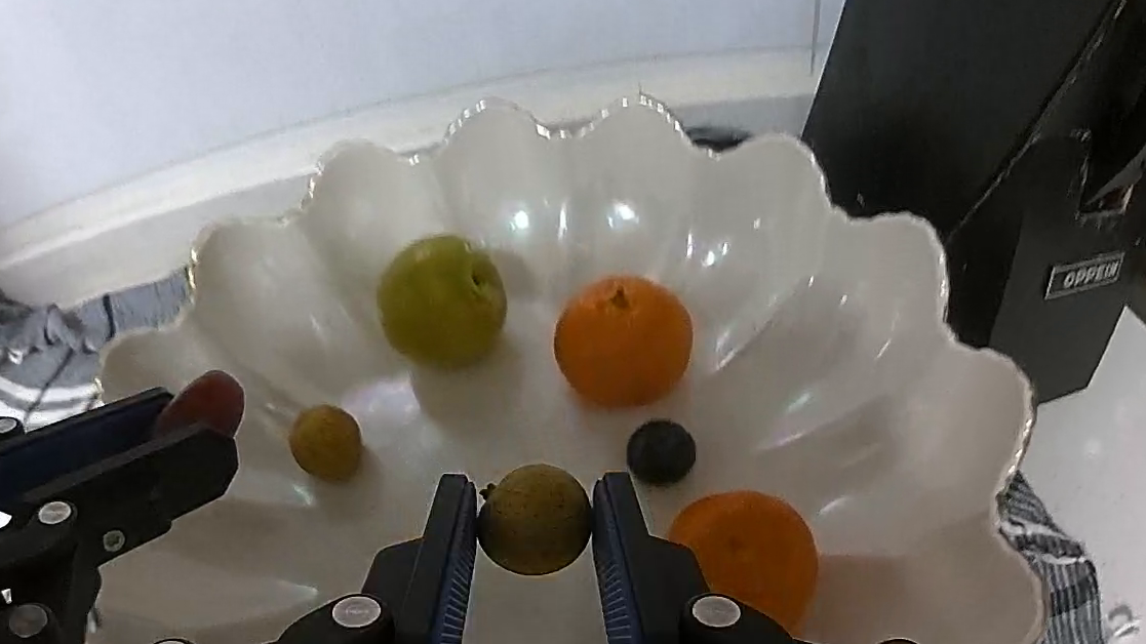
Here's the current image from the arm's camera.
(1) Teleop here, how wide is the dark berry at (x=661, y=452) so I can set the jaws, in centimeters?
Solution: 2.2 centimeters
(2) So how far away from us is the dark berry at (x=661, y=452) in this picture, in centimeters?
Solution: I'd say 19.4 centimeters.
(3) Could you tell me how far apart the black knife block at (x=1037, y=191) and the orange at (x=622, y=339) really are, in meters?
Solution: About 0.139 meters, straight-line.
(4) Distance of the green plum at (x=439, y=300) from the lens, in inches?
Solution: It's about 8.7 inches away.
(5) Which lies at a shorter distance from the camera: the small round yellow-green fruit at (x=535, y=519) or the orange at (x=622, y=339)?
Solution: The closer one is the small round yellow-green fruit.
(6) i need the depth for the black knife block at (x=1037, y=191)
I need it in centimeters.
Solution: The black knife block at (x=1037, y=191) sits about 13.4 centimeters away.
